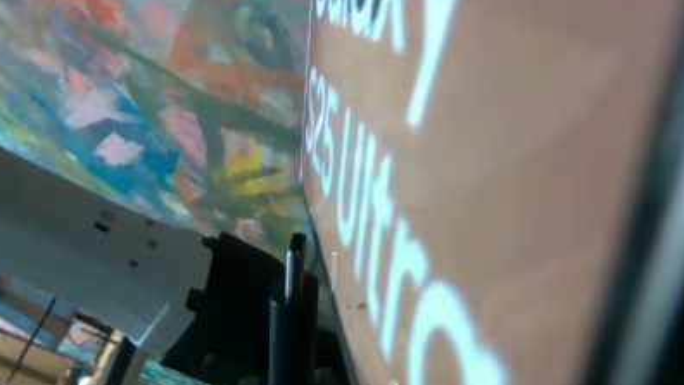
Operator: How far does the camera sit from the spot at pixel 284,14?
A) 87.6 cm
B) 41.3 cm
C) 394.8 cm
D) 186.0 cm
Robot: A) 87.6 cm
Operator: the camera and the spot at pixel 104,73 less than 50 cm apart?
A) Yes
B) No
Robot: B) No
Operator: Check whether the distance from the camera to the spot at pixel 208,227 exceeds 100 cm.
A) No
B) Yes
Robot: B) Yes
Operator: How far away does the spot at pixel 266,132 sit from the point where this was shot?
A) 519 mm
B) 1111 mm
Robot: B) 1111 mm
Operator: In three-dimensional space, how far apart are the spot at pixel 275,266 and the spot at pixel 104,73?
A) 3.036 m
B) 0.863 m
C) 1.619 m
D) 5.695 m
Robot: B) 0.863 m
